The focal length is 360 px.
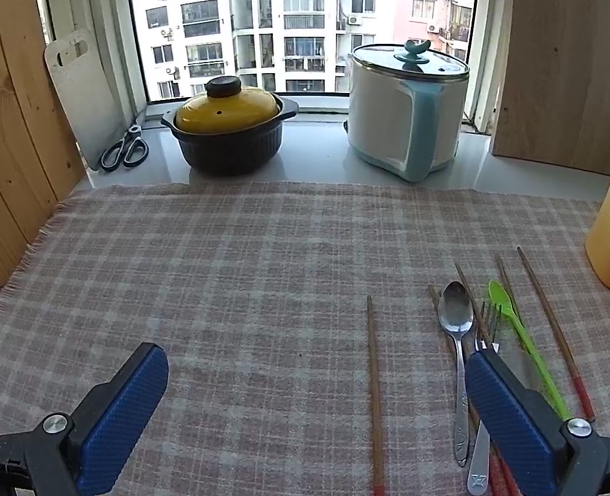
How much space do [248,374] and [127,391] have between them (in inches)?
8.25

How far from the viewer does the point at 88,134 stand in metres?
0.504

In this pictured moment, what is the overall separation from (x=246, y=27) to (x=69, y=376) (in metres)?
0.607

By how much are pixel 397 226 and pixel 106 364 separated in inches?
13.47

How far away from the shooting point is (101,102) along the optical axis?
0.531 metres

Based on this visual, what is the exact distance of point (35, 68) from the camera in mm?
354

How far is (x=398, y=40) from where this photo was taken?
0.558 meters

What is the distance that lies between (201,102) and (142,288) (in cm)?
26.4

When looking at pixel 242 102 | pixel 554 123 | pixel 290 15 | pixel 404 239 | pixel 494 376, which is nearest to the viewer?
pixel 494 376

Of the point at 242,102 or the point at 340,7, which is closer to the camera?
the point at 242,102

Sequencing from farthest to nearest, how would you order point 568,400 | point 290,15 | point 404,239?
point 290,15, point 404,239, point 568,400

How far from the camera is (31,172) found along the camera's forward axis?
1.285 ft

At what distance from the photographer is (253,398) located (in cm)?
26.7

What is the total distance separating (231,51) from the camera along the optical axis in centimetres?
59.5

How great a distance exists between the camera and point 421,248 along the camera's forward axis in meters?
0.381

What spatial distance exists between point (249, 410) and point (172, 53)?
0.642 m

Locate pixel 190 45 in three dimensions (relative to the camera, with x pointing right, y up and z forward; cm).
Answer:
(-21.9, 38.4, 58.4)

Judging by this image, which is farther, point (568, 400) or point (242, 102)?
point (242, 102)

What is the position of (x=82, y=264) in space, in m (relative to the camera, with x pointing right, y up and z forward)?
(-0.267, -0.019, 0.372)

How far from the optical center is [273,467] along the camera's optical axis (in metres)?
0.226

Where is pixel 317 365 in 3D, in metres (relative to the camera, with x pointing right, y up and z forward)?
(0.010, -0.098, 0.288)

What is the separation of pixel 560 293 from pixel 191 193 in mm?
473

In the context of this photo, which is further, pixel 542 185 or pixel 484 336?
pixel 542 185
